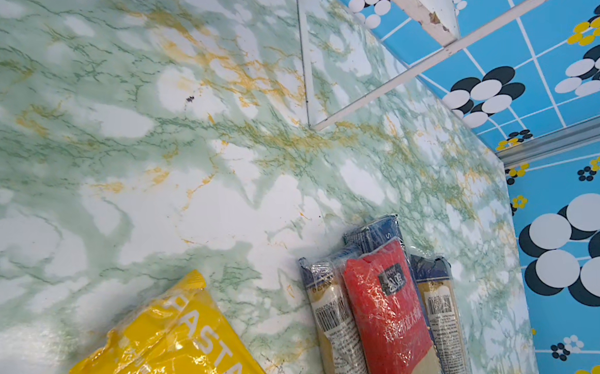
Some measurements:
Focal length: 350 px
pixel (69, 224)-the red bag at (390, 315) closer to camera = pixel (69, 224)
deeper of pixel (267, 369) and pixel (400, 142) = pixel (400, 142)
pixel (495, 107) depth value = 76.5 cm
pixel (25, 172) or pixel (495, 75) farther away = pixel (495, 75)
pixel (319, 271) distance to camera = 30.7 cm
